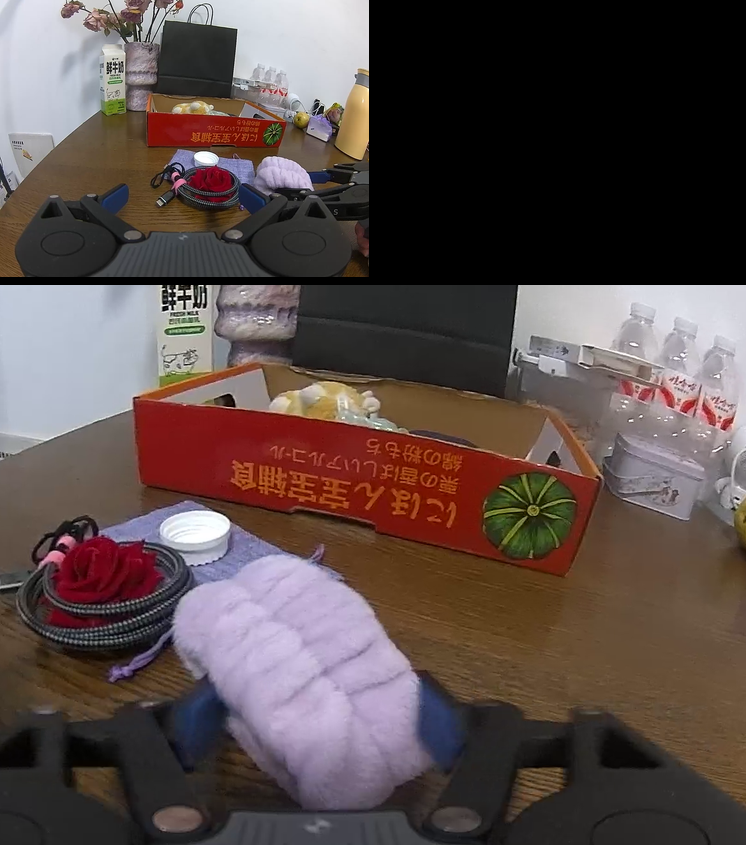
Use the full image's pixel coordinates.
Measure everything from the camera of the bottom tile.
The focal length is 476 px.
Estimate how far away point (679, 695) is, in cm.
19.3
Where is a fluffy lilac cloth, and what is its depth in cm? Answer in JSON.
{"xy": [299, 663], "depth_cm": 12.6}
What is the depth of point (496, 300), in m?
0.417
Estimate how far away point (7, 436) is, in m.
1.018
